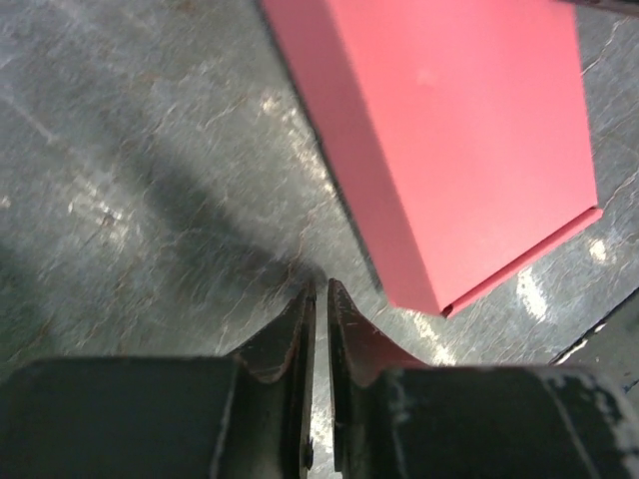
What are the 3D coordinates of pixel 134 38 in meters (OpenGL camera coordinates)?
(-0.054, 0.057, -0.109)

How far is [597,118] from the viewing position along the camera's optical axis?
175 mm

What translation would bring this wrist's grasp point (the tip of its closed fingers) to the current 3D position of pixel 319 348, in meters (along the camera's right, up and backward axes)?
(0.000, -0.025, -0.012)

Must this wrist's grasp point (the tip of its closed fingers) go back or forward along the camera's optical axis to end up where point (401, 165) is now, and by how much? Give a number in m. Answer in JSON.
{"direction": "back", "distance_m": 0.029}

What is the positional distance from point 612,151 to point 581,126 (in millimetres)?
63

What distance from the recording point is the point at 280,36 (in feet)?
0.39

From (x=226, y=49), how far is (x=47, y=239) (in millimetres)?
79

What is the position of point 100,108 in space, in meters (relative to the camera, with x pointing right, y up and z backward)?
(-0.065, 0.038, -0.111)

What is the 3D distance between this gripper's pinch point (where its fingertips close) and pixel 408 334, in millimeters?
53

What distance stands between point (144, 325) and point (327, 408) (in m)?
0.09

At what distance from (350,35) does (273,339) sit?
0.08m

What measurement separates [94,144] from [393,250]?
10.1 centimetres

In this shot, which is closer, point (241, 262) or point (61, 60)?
point (61, 60)

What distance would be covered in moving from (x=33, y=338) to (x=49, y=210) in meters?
0.04

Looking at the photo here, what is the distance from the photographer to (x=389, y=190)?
12.5cm

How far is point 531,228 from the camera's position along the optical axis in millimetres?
146

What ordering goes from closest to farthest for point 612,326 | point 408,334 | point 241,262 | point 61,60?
1. point 61,60
2. point 241,262
3. point 408,334
4. point 612,326

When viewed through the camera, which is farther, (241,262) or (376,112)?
(241,262)

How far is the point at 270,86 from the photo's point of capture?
0.12 m

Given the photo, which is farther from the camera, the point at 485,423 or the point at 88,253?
the point at 88,253

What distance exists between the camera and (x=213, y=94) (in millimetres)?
120

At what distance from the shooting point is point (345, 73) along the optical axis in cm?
11.0

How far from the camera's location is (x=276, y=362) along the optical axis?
79 millimetres

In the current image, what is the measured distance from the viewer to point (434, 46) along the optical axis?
11.4 centimetres

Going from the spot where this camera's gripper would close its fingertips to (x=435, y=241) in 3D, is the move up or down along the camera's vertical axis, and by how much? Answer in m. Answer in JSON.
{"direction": "up", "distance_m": 0.019}

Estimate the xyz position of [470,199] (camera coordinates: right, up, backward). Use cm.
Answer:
(5.0, 1.4, -13.4)

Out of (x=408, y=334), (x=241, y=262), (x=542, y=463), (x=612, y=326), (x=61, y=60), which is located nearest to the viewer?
(x=542, y=463)
